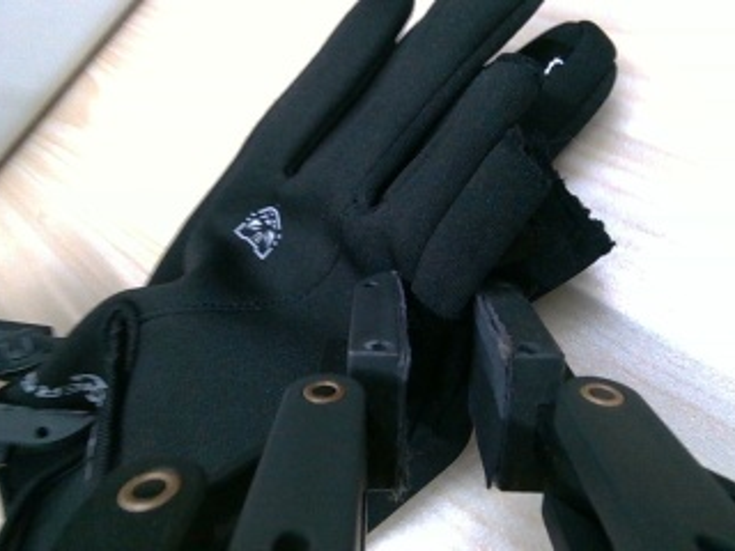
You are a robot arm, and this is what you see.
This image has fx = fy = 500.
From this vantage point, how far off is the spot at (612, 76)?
I'd estimate 10.6 centimetres.
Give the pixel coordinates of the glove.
(334, 196)
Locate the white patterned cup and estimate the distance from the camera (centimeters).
I can't tell, because I don't see any white patterned cup.
